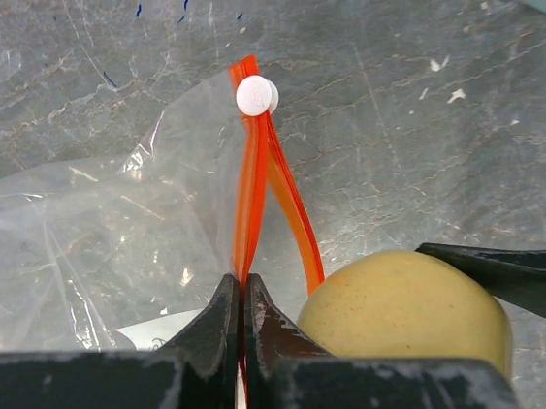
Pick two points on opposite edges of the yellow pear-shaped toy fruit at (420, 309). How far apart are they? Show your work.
Actual size ~ 6.5 cm
Edge pixels: (312, 295), (507, 321)
Size in pixels = sqrt((507 - 312)**2 + (321 - 295)**2) = 197 px
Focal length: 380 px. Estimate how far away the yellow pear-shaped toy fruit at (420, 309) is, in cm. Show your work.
Depth = focal length * actual size / size in pixels = 380 * 6.5 / 197 = 12.5 cm
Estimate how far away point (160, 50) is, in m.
0.225
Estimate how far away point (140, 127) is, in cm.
23.8
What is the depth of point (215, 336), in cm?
8.6
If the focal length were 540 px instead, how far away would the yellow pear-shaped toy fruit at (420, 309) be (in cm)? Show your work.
Depth = focal length * actual size / size in pixels = 540 * 6.5 / 197 = 17.8 cm
